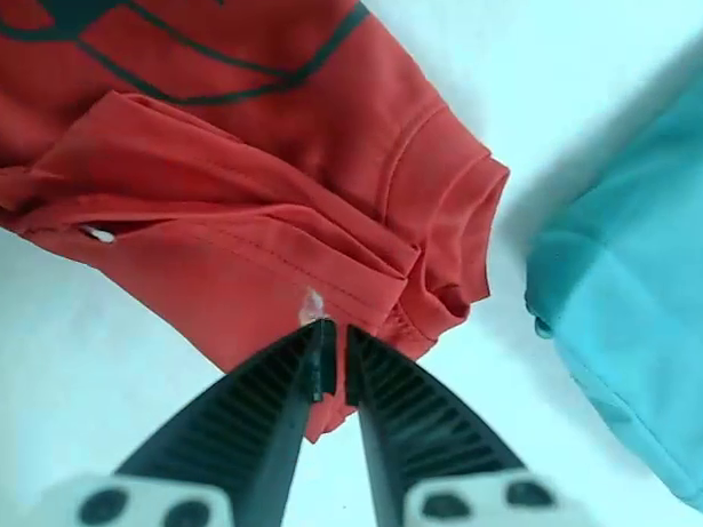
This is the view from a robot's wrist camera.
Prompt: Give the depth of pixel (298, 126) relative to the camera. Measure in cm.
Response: About 16.2 centimetres.

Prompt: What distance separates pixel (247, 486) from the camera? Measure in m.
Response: 0.082 metres from the camera.

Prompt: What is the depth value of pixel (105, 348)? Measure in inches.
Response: 8.1 inches from the camera.

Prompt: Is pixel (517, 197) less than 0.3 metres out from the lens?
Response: Yes

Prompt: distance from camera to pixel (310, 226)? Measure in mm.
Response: It's about 156 millimetres away.

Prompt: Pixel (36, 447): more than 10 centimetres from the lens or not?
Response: Yes

